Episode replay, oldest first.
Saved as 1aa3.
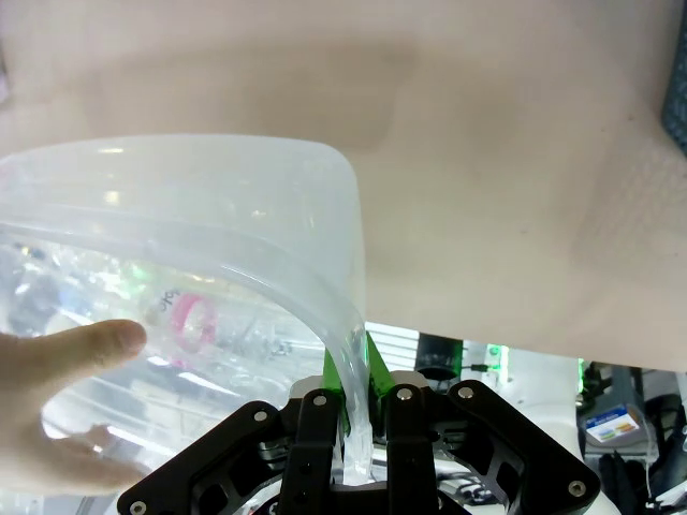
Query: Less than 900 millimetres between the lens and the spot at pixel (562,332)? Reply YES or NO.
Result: YES
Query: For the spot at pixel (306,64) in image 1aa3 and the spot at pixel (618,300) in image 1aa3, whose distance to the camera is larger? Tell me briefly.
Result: Probably the spot at pixel (618,300) in image 1aa3.
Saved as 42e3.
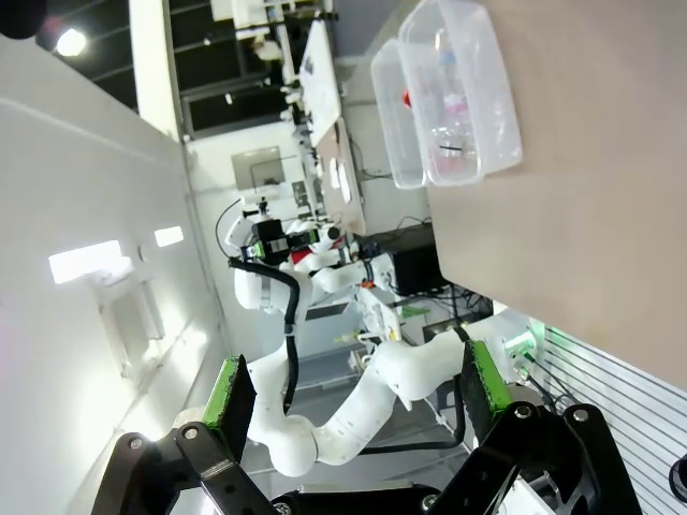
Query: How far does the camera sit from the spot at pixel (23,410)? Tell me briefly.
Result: About 1472 millimetres from the camera.
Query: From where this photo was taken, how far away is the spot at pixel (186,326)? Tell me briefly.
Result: It's about 4022 millimetres away.
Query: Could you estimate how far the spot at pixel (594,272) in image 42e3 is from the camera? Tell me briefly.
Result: I'd say 483 millimetres.
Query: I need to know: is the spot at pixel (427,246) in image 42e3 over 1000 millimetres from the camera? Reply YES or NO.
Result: YES
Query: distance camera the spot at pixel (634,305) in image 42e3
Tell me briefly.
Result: Approximately 411 millimetres.
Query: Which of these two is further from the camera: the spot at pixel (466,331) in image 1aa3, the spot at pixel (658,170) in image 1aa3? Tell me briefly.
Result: The spot at pixel (466,331) in image 1aa3.
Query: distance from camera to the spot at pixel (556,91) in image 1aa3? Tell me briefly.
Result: The spot at pixel (556,91) in image 1aa3 sits about 230 millimetres away.
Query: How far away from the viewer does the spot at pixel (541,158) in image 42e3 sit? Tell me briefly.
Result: Close to 540 millimetres.
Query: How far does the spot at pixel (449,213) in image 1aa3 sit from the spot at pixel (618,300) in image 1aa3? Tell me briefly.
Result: Roughly 211 millimetres.
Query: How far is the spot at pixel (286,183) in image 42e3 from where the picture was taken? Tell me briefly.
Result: I'd estimate 5106 millimetres.
